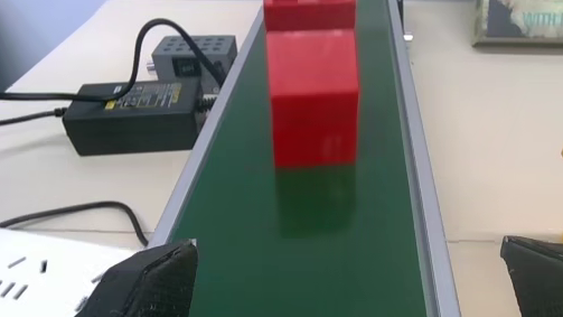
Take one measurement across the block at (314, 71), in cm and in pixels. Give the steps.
Real size ≈ 3.2 cm
Opposite edges: (268, 74), (357, 70)
Size in the image = √((357 - 268)² + (74 - 70)²) = 89 px
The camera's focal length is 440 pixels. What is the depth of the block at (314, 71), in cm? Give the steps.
Depth = focal length · real size / size in the image = 440 · 3.2 / 89 = 15.8 cm
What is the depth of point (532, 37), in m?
0.42
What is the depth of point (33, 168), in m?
0.30
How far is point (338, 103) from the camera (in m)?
0.16
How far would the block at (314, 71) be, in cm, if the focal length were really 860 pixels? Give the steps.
Depth = focal length · real size / size in the image = 860 · 3.2 / 89 = 30.9 cm
